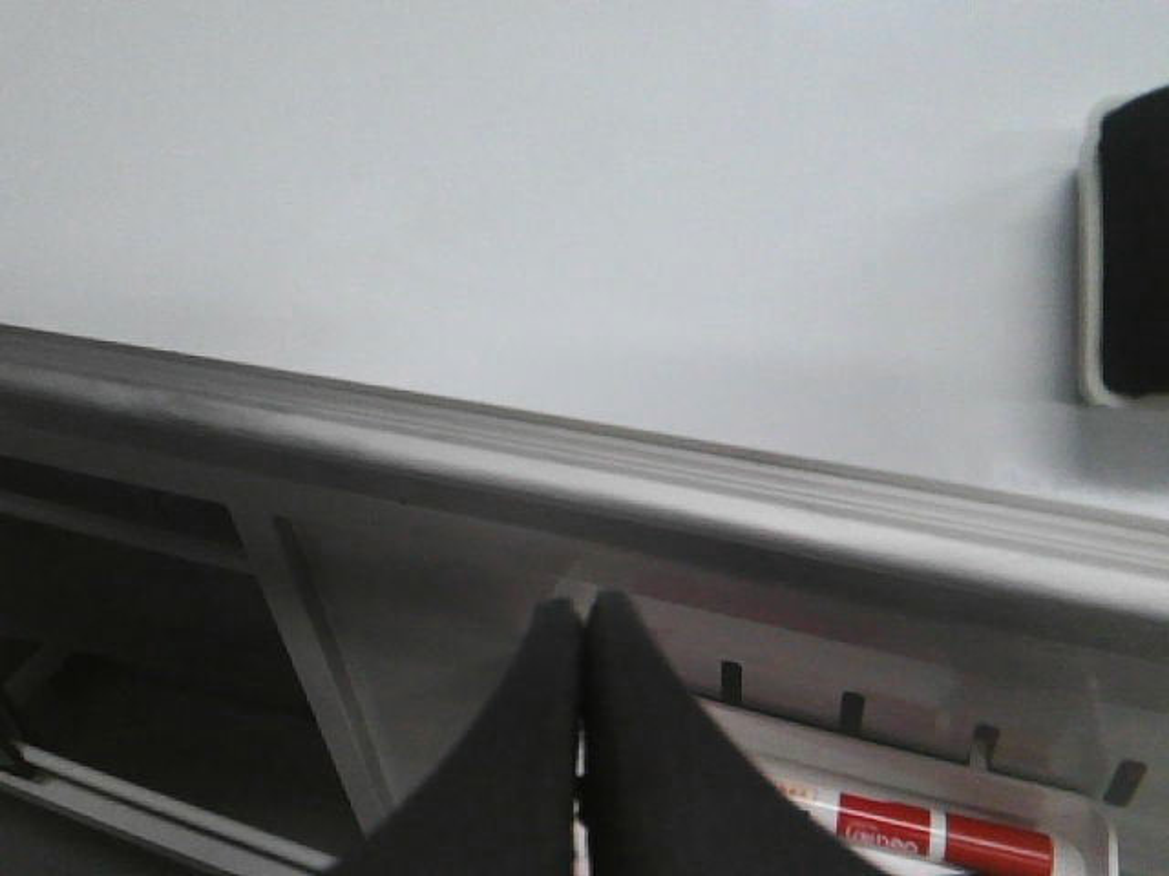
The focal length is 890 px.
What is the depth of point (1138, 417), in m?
0.18
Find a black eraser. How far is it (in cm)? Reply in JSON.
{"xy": [1131, 247], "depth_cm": 16.7}
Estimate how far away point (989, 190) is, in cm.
19.7
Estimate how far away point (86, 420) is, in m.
0.27
